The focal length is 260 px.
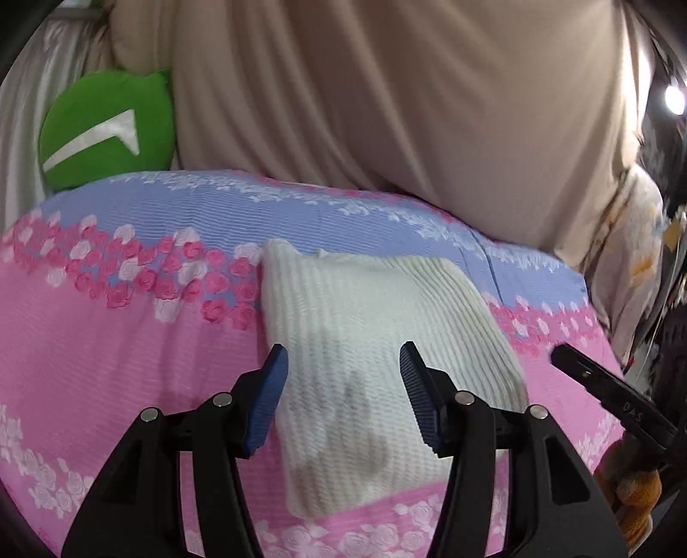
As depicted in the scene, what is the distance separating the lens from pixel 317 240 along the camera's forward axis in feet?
1.18

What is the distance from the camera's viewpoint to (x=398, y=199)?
1.721 ft

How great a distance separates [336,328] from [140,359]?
0.573 feet

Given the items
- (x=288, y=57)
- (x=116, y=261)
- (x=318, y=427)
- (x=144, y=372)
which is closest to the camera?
(x=318, y=427)

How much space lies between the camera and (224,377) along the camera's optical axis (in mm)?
197

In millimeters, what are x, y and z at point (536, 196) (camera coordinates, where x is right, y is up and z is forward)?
(485, 212, 505)

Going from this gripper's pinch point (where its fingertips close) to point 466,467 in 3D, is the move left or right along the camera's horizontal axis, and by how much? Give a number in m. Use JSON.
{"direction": "right", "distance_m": 0.030}

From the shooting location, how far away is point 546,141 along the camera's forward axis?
0.40 meters

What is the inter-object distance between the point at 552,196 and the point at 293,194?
644 millimetres

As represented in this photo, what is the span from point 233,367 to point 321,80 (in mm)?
458

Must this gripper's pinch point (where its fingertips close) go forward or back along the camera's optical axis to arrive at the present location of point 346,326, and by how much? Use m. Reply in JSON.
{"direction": "forward", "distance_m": 0.059}

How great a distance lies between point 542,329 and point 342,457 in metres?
0.48

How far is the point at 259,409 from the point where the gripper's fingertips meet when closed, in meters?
0.06

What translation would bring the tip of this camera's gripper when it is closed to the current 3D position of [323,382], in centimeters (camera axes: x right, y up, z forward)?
(-1.1, -2.7, 2.4)

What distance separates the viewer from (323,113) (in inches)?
16.53

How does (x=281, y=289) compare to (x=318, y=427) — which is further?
(x=281, y=289)

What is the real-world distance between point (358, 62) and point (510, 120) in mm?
307

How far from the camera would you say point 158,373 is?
17.3cm

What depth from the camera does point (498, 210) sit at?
0.53 meters

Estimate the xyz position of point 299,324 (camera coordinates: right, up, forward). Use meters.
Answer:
(-0.030, -0.030, 0.184)

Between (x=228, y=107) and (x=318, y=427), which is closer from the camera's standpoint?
(x=318, y=427)

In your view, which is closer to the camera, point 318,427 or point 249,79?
point 318,427

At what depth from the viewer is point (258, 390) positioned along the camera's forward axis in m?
0.08

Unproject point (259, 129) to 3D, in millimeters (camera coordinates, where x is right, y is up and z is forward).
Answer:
(-159, 293, 434)

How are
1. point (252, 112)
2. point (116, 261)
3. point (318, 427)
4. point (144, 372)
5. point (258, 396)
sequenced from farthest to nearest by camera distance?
point (252, 112)
point (116, 261)
point (144, 372)
point (318, 427)
point (258, 396)

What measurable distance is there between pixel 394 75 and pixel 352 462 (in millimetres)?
503

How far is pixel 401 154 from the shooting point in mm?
463
